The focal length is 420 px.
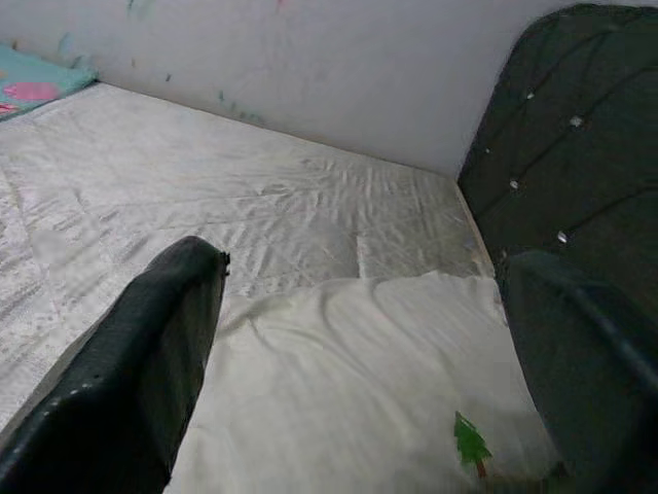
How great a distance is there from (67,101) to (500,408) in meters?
1.306

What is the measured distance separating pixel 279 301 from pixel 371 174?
0.851m

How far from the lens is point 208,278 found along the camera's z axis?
86mm

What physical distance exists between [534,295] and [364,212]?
968 millimetres

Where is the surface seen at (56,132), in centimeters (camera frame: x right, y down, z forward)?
(-66.2, -26.0, 101.2)

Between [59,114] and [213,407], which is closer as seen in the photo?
[213,407]

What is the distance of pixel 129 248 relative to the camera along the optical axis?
2.349 feet

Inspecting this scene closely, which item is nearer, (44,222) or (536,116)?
(44,222)

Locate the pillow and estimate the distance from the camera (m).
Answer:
(350,391), 0.381 m

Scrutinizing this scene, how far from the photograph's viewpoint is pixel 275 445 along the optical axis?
0.332 m

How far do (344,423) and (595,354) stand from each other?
1.059ft

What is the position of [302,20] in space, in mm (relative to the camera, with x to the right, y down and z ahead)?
(-84, -658, 1256)

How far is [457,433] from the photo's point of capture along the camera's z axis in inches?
15.24

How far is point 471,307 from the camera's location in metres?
0.547

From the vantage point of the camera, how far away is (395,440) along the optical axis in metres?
0.360

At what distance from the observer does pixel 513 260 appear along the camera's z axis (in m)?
0.097

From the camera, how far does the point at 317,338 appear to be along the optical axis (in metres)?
0.425

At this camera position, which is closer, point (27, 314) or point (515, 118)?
point (27, 314)
